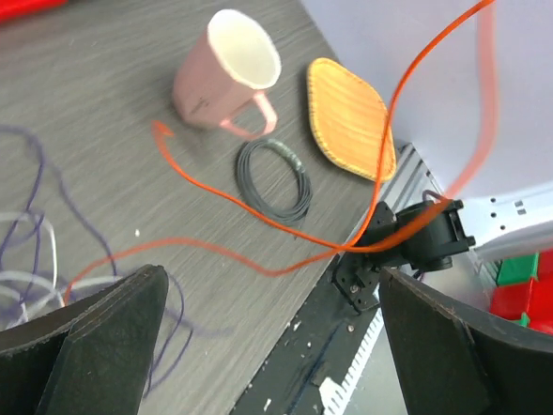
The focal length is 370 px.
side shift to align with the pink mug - Left 4.5 centimetres
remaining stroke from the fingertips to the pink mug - 24.2 centimetres
